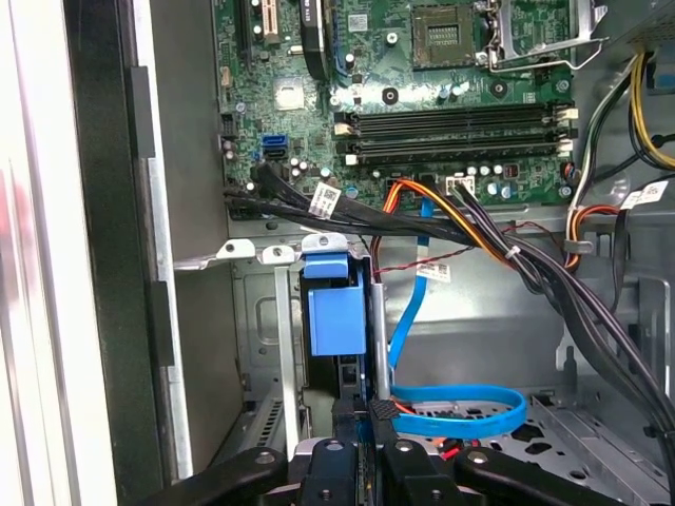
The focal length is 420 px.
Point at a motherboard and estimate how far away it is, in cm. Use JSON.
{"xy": [354, 94], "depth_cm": 29.2}
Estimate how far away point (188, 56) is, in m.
0.24
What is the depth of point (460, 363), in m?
0.32
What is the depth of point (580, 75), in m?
0.29
